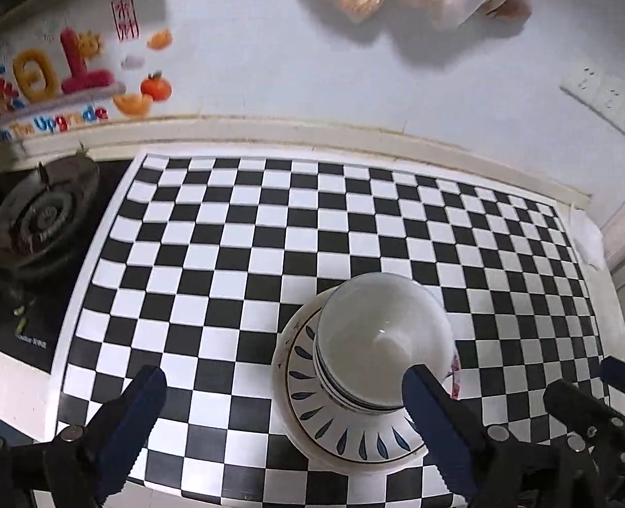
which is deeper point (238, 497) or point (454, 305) point (454, 305)
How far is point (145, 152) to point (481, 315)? 23.6 in
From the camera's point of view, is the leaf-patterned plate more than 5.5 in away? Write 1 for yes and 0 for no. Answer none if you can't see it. 1
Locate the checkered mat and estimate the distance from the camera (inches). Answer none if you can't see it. (230, 248), 15.6 in
